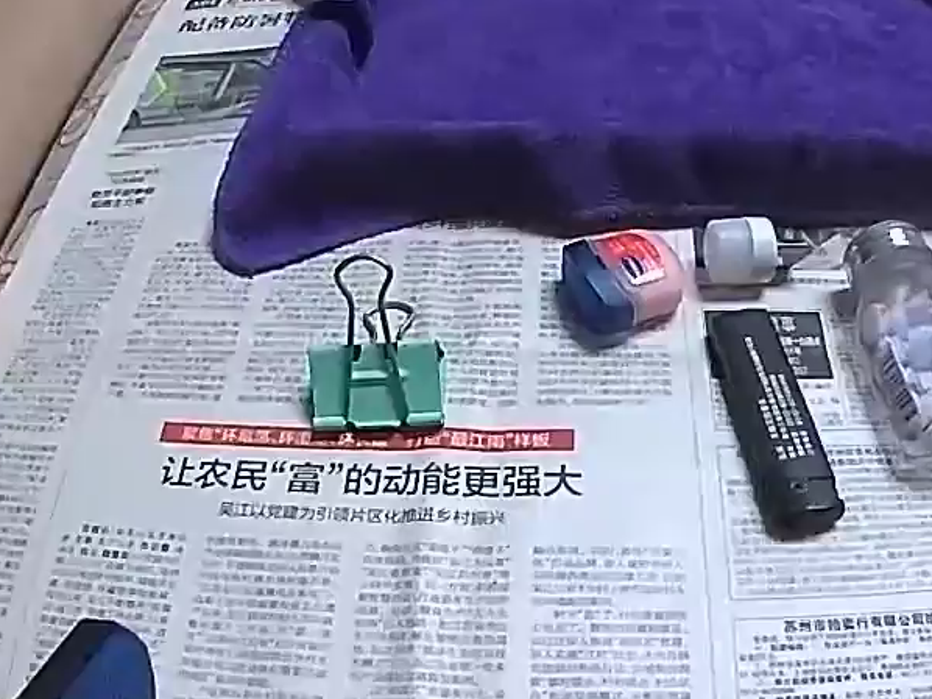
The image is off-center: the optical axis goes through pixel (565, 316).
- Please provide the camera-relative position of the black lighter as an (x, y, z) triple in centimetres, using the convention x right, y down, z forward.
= (6.7, 2.2, 28.7)
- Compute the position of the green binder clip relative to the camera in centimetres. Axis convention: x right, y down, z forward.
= (-5.7, 0.3, 29.5)
